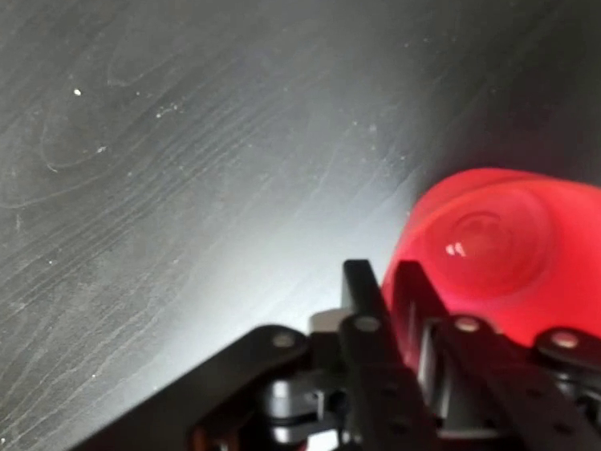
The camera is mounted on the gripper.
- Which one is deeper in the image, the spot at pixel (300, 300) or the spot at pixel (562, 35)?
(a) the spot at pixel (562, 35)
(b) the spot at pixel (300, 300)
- (b) the spot at pixel (300, 300)
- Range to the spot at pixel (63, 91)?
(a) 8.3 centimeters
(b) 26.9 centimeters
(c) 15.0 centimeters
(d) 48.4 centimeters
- (b) 26.9 centimeters
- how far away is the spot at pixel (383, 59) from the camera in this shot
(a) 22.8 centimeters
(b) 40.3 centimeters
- (a) 22.8 centimeters
